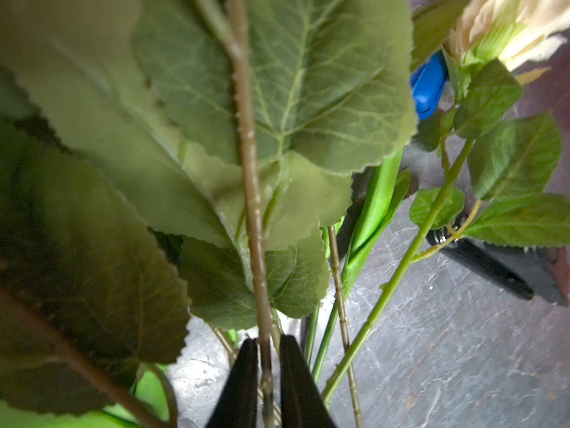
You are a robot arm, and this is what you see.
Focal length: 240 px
- distance from camera to point (548, 37): 0.166 m
- dist point (364, 307) to point (289, 80): 0.164 m
- closest between point (500, 176) and point (289, 80): Point (289, 80)
- distance from camera to point (364, 307): 0.181 m
- far object point (221, 299) vs point (473, 315): Point (473, 315)
- range to point (492, 380): 0.243 m
- direct distance point (492, 380)–point (221, 299): 0.283 m
